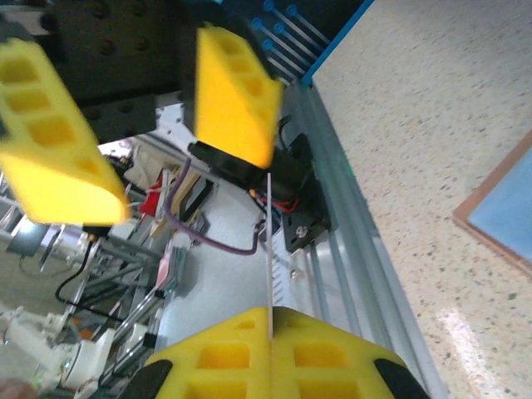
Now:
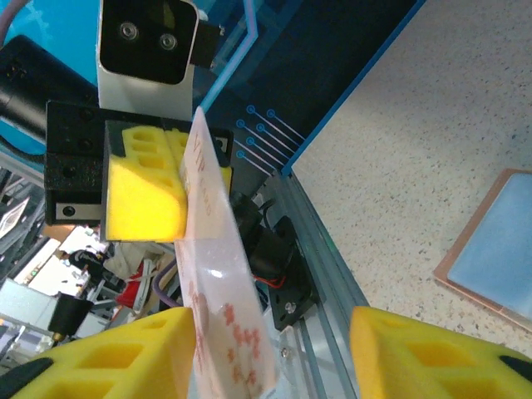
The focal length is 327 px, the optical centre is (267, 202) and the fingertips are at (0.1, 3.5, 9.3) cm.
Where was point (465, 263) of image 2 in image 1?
[490, 206]
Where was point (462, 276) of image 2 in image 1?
[484, 220]
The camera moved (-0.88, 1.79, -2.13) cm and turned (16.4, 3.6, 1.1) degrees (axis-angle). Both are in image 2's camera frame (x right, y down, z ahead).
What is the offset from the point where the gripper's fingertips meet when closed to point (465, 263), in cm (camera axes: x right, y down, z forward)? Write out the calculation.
Same point in image 1: (490, 206)
Lens distortion: small
Corrected for the turn = (490, 206) rotated by (-16.4, -3.6, -1.1) degrees = (471, 296)
Shift in y = 296 − 263 = 33 px
Pixels from centre = 296 − 202 = 94 px
Depth = (focal length × move down − pixels from centre × move ahead) ÷ shift = (327 × 1.79 − 94 × (-2.13)) ÷ 33 = (585.33 − (-200.22)) ÷ 33 = 785.55 ÷ 33 = 23.8 cm
Right of the camera ≈ 14.6 cm
Down from the camera ≈ 4.4 cm
Offset = (right, down, depth) − fingertips = (14.6, 4.4, 23.8) − (0.1, 3.5, 9.3) = (14.5, 0.9, 14.5) cm
Between the fingers? no
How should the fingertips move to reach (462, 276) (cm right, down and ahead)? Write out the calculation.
Same point in image 1: (484, 220)
Lens distortion: small
Corrected for the turn = (484, 220) rotated by (-16.4, -3.6, -1.1) degrees = (468, 311)
Shift in y = 311 − 276 = 35 px
Pixels from centre = 311 − 202 = 109 px
Depth = (focal length × move down − pixels from centre × move ahead) ÷ shift = (327 × 1.79 − 109 × (-2.13)) ÷ 35 = (585.33 − (-232.17)) ÷ 35 = 817.5 ÷ 35 = 23.4 cm
Right of the camera ≈ 14.2 cm
Down from the camera ≈ 5.3 cm
Offset = (right, down, depth) − fingertips = (14.2, 5.3, 23.4) − (0.1, 3.5, 9.3) = (14.1, 1.8, 14.1) cm
Between the fingers? no
